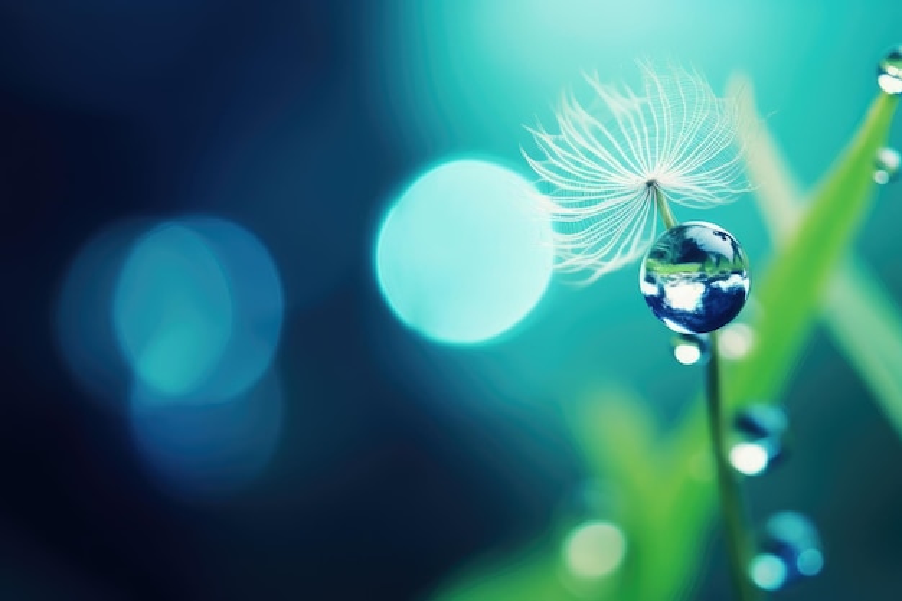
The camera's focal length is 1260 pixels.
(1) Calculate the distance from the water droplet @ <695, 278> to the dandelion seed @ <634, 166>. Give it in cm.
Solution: 0.7 centimeters
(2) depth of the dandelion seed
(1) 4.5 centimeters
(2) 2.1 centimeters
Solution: (1) 4.5 centimeters
